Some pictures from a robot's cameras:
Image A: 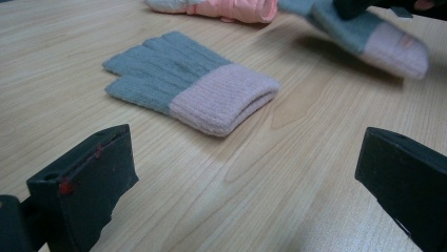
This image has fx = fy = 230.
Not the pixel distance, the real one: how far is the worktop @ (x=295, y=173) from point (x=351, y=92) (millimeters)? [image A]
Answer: distance from the worktop @ (x=295, y=173) to point (x=351, y=92) is roughly 115 mm
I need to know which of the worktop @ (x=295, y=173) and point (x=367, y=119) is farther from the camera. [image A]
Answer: Looking at the worktop @ (x=295, y=173) and point (x=367, y=119), the one further back is point (x=367, y=119).
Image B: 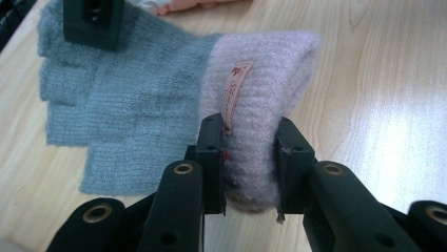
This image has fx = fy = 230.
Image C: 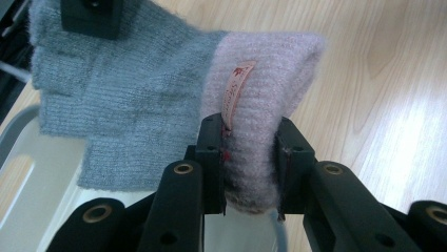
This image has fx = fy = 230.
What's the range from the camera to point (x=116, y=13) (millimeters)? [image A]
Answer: Measured from the camera, point (x=116, y=13) is 339 mm away.
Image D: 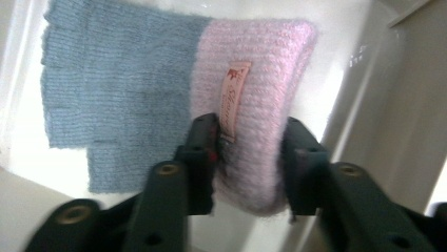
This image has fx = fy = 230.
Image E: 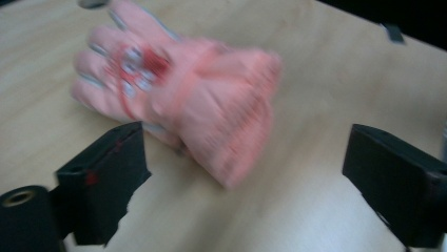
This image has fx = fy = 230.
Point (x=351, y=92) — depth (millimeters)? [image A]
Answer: The camera sees point (x=351, y=92) at a depth of 210 mm.
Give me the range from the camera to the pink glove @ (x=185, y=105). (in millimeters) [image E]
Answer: The distance between the lens and the pink glove @ (x=185, y=105) is 162 mm.
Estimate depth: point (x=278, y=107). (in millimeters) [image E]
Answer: Seen from the camera, point (x=278, y=107) lies at a depth of 268 mm.
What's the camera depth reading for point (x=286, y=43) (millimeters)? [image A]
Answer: The depth of point (x=286, y=43) is 277 mm.
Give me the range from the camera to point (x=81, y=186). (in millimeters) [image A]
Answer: Point (x=81, y=186) appears at a camera distance of 63 mm.
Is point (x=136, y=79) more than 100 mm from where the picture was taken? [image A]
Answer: yes
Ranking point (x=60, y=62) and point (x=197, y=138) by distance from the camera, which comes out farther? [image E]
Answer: Comparing point (x=197, y=138) and point (x=60, y=62), the more distant object is point (x=60, y=62).
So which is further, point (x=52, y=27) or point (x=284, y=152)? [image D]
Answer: Out of point (x=52, y=27) and point (x=284, y=152), the one further from the camera is point (x=52, y=27).
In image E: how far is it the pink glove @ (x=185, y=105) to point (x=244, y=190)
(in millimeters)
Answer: The distance separating the pink glove @ (x=185, y=105) and point (x=244, y=190) is roughly 102 mm.
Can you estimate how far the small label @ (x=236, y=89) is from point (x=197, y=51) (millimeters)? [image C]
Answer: As the crow flies, point (x=197, y=51) to the small label @ (x=236, y=89) is 42 mm.
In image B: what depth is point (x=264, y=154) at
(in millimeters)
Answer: Point (x=264, y=154) lies at roughly 86 mm from the camera.
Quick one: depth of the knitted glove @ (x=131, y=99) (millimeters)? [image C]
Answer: Looking through the camera, the knitted glove @ (x=131, y=99) is about 114 mm away.
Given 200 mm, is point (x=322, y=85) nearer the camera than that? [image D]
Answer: yes
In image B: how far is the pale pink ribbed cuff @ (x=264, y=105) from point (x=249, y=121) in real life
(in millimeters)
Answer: A straight line from point (x=249, y=121) to the pale pink ribbed cuff @ (x=264, y=105) would be 8 mm long.
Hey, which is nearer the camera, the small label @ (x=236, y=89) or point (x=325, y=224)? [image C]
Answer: Between the small label @ (x=236, y=89) and point (x=325, y=224), the one more in the foreground is point (x=325, y=224).
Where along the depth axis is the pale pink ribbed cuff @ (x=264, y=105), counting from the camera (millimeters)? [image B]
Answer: From the lens, the pale pink ribbed cuff @ (x=264, y=105) is about 89 mm away.
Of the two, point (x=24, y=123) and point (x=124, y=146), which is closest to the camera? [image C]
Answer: Checking point (x=24, y=123) against point (x=124, y=146), the one with less depth is point (x=124, y=146).
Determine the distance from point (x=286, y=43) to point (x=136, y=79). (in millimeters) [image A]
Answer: Point (x=286, y=43) and point (x=136, y=79) are 181 mm apart.
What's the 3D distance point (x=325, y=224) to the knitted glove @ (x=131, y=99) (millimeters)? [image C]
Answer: The real-world distance between point (x=325, y=224) and the knitted glove @ (x=131, y=99) is approximately 99 mm.
